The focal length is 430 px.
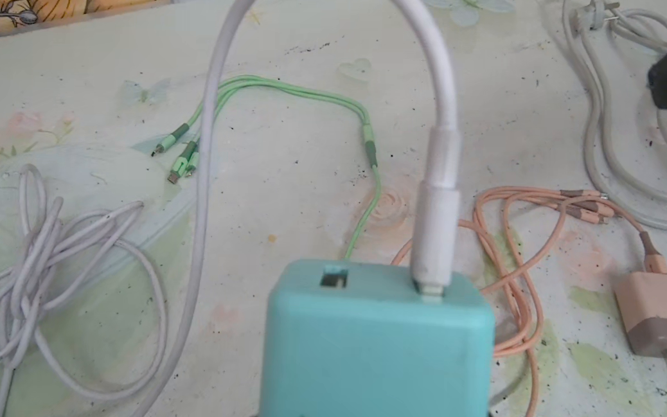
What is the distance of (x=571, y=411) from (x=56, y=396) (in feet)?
0.969

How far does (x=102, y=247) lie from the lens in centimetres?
30.5

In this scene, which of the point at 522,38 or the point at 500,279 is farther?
the point at 522,38

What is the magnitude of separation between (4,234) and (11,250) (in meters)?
0.015

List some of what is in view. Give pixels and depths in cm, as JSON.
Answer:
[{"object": "teal charger", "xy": [373, 377], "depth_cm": 7.2}]

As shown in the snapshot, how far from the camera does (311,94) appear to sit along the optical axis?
39.9 cm

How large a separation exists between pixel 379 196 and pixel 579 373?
17.5 cm

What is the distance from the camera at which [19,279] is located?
286mm

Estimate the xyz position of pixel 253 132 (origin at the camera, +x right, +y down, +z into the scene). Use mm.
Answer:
(-67, -61, 373)

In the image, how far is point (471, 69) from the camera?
0.430 metres

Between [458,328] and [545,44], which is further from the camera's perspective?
[545,44]

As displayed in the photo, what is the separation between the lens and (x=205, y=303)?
0.946ft

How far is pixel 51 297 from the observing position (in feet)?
0.951

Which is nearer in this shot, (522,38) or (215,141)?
(215,141)

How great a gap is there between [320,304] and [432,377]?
0.022 metres

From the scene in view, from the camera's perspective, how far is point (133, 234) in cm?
31.6

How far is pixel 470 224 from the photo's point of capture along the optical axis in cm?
32.0

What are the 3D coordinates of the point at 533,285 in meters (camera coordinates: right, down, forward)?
(0.141, 0.050, 0.296)
